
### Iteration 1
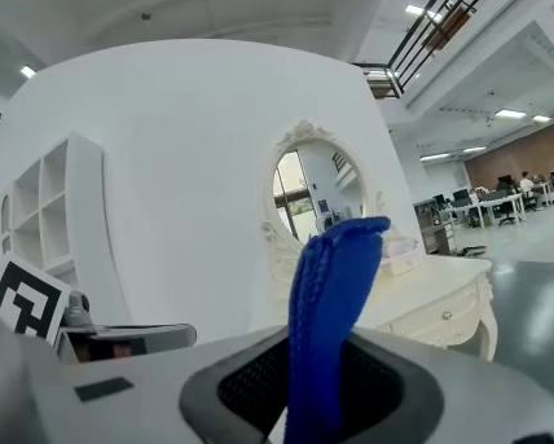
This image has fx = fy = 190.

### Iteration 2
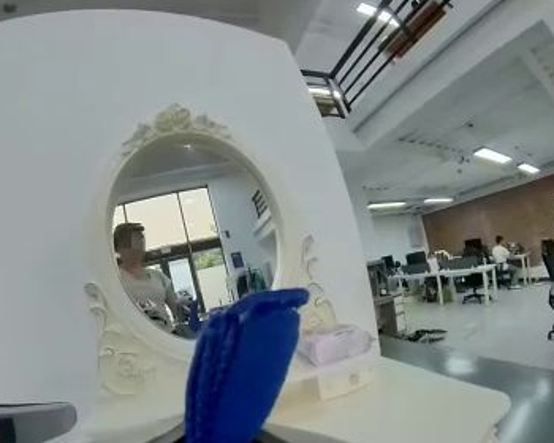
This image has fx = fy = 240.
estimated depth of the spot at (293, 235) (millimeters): 654
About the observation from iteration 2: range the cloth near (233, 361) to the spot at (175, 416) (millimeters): 444
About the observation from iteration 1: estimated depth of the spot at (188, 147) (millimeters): 932
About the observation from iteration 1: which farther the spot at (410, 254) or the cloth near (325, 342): spot at (410, 254)
